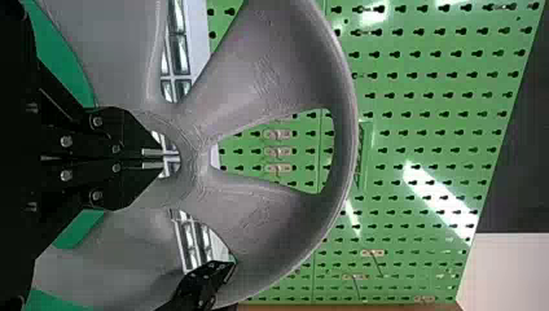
Of the spot at (509, 271) and the spot at (264, 255), the lower depth value goes to the spot at (264, 255).
The distance separating the spot at (209, 79) and the spot at (264, 255) is roughly 156 mm.
From where the picture was taken, the spot at (336, 244) is about 882 mm away.
The spot at (385, 13) appears at a camera distance of 645 mm.
The direct distance between the spot at (336, 244) and the spot at (509, 271) works out to 698 mm.
The photo places the spot at (295, 57) at a depth of 185 mm.
The vector from the spot at (448, 254) to the spot at (295, 57) has a length of 970 mm.
